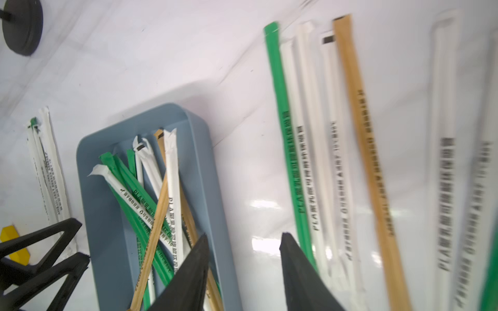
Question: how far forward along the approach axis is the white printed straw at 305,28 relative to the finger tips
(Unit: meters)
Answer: 0.131 m

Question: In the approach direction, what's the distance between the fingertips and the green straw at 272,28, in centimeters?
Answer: 14.2 cm

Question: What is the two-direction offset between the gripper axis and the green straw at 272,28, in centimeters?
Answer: right by 2.6 cm, then up by 11.3 cm

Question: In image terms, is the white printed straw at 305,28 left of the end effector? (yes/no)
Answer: no

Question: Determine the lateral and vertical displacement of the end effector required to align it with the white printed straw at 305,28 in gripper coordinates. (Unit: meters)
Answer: right by 0.055 m, then up by 0.111 m

